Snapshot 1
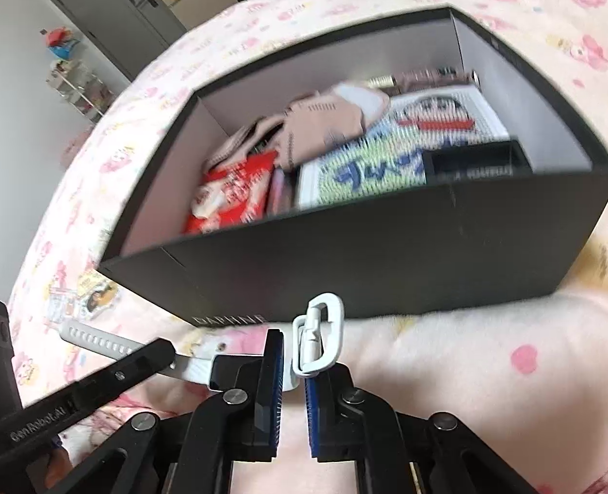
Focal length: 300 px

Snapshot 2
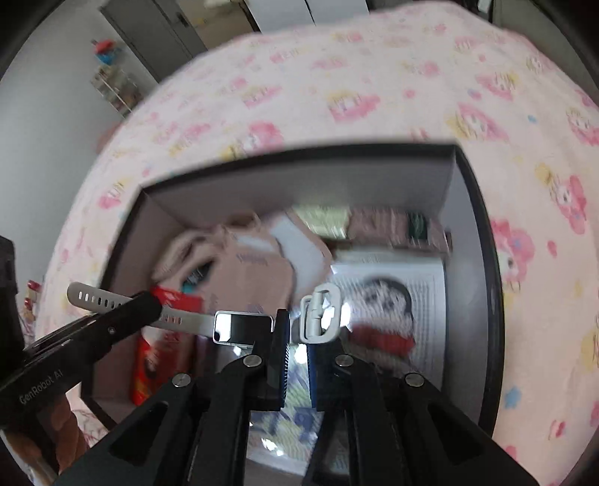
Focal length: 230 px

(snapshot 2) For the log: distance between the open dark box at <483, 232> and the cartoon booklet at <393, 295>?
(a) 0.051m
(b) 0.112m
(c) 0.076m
(c)
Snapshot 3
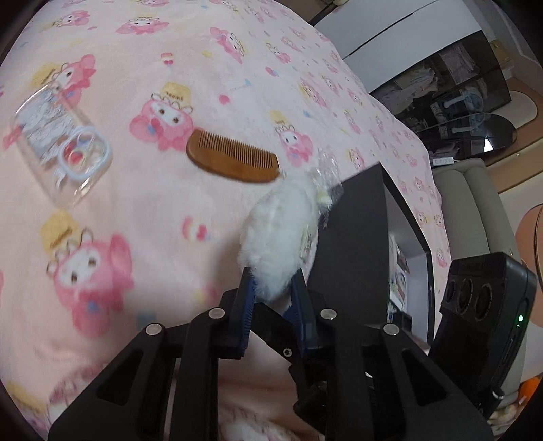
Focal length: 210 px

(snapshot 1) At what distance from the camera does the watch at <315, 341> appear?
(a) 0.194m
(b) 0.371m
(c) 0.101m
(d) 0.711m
(c)
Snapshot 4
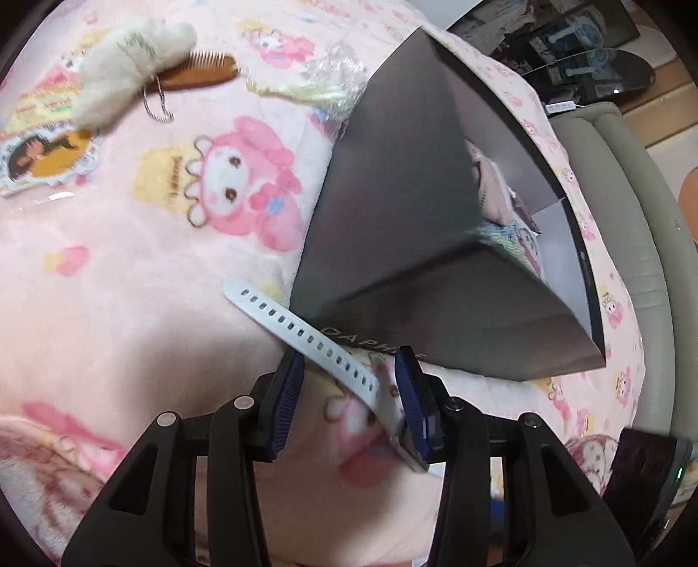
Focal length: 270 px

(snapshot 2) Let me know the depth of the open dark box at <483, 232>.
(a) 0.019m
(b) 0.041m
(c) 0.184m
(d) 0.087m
(d)
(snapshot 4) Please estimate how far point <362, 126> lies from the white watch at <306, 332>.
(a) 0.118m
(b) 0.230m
(a)
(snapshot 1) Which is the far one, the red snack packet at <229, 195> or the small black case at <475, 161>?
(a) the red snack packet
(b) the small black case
(a)
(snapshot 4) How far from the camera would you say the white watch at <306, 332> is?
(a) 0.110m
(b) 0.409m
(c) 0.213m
(a)
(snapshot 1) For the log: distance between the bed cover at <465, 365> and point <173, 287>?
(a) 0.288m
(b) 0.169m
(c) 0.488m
(b)
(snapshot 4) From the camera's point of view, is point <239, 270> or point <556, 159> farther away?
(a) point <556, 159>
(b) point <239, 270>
(a)
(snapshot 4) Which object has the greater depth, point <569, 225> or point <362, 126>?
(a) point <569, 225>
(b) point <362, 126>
(a)
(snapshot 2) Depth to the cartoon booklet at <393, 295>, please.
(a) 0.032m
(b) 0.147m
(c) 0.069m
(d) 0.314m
(b)
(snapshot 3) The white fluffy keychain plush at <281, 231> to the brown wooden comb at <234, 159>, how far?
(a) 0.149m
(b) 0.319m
(a)
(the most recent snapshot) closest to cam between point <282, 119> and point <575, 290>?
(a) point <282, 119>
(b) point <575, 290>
(a)
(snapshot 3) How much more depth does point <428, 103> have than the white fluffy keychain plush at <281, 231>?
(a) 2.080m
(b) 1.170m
(b)
